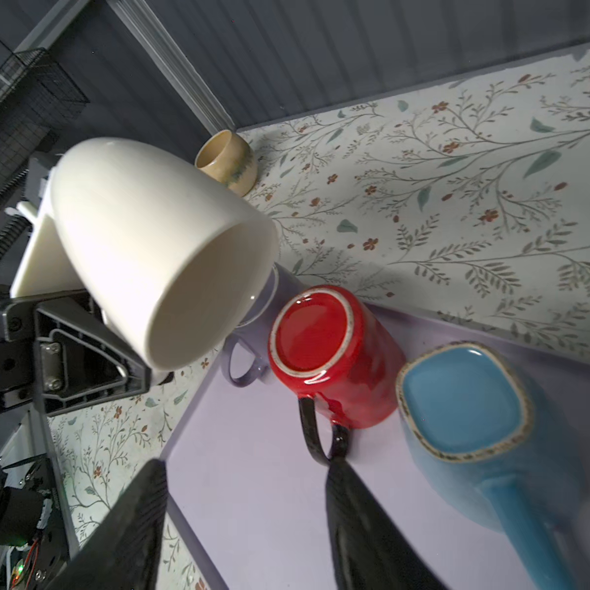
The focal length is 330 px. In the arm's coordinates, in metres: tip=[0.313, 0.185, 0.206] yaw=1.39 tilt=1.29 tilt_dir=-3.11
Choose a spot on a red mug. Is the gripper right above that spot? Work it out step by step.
Red mug: at (333, 352)
Going straight down, the gripper lands at: (423, 553)
Gap right in the picture ≈ -0.002 m
Gap up in the picture ≈ 0.096 m
Picture right, in the arm's axes = (cos(yaw), sin(yaw)) = (cos(1.39), sin(1.39)) = (0.180, 0.984)
Picture up, in the arm's axes = (-sin(yaw), cos(yaw)) = (-0.984, 0.180)
Move = gap right × picture right + gap up × picture up = -0.002 × (0.180, 0.984) + 0.096 × (-0.984, 0.180) = (-0.095, 0.015) m
Target = tip + move = (0.313, 0.185) + (-0.095, 0.015) = (0.218, 0.200) m
Length of the move = √((-0.095)² + 0.015²) = 0.096 m
Lined up (within 0.02 m)? 0.096 ≥ 0.02, so no
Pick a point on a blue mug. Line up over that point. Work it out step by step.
Blue mug: at (471, 403)
Going straight down, the gripper lands at: (423, 553)
Gap right in the picture ≈ 0.060 m
Gap up in the picture ≈ 0.037 m
Picture right, in the arm's axes = (cos(yaw), sin(yaw)) = (cos(1.39), sin(1.39)) = (0.180, 0.984)
Picture up, in the arm's axes = (-sin(yaw), cos(yaw)) = (-0.984, 0.180)
Move = gap right × picture right + gap up × picture up = 0.060 × (0.180, 0.984) + 0.037 × (-0.984, 0.180) = (-0.026, 0.066) m
Target = tip + move = (0.313, 0.185) + (-0.026, 0.066) = (0.287, 0.251) m
Length of the move = √((-0.026)² + 0.066²) = 0.071 m
Lined up to begin with (within 0.02 m)? 0.071 ≥ 0.02, so no
